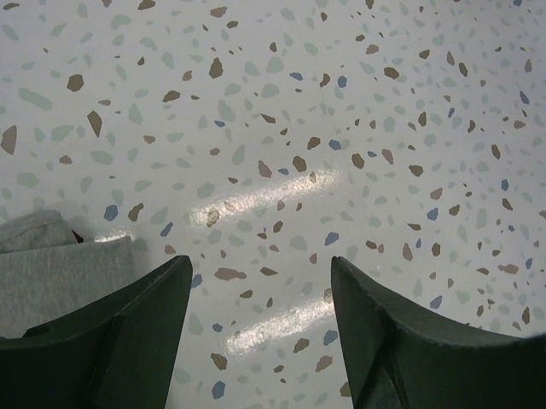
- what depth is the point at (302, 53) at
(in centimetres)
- ~39.1 cm.
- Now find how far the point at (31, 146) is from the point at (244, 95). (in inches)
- ~8.3 in.
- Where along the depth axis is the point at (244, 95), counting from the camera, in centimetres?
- ~36.5 cm.
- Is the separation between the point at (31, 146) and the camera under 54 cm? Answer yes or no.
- Yes.
